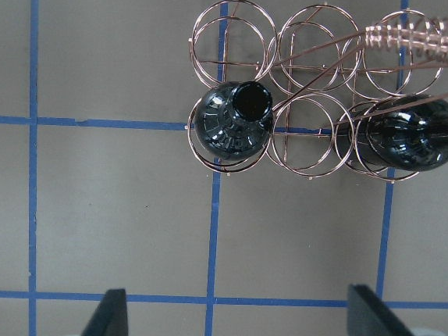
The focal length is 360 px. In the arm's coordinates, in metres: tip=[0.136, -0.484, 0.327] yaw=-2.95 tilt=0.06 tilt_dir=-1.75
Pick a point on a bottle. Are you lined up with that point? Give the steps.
Bottle: pixel (234, 117)
Where the gripper would land: (212, 194)
Gap right in the image ≈ 0.008 m
Gap up in the image ≈ 0.084 m
Image right, in the arm's axes = (cos(yaw), sin(yaw)) = (cos(-2.95), sin(-2.95)) = (-0.982, -0.190)
Image up, in the arm's axes = (-sin(yaw), cos(yaw)) = (0.190, -0.982)
Move = gap right × image right + gap up × image up = 0.008 × (-0.982, -0.190) + 0.084 × (0.190, -0.982) = (0.008, -0.084) m
Target = tip + move = (0.136, -0.484) + (0.008, -0.084) = (0.144, -0.568) m
Distance to move = √(0.008² + (-0.084)²) = 0.084 m
Lined up (within 0.02 m)? 0.084 ≥ 0.02, so no
